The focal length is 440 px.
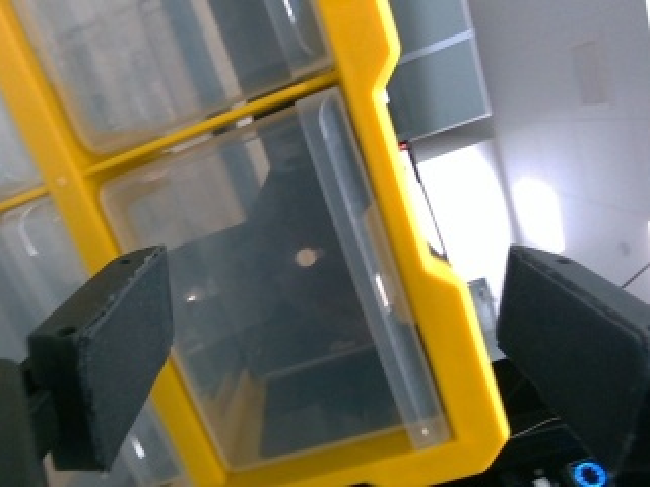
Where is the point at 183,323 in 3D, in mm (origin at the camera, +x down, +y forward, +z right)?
(27, 147, -48)

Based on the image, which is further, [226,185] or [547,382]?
[226,185]

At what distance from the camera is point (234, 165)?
0.134 meters

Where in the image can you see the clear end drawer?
(275, 285)

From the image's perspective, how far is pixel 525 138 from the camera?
8.420ft

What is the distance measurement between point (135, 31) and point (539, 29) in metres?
2.448

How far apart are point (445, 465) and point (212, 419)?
0.081 metres

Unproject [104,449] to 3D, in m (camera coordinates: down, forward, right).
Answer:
(0.034, 0.069, -0.036)

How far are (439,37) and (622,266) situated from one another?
4.578 feet

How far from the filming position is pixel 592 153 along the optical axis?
6.877ft

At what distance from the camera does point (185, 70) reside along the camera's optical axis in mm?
127

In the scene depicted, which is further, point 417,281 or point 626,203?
point 626,203

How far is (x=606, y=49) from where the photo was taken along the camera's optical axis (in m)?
1.806

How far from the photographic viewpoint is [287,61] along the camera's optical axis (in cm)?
12.0

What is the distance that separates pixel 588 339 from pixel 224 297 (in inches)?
4.04

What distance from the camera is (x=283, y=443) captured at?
15.7 centimetres

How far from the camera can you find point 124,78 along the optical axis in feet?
0.421

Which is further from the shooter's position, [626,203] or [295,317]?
[626,203]
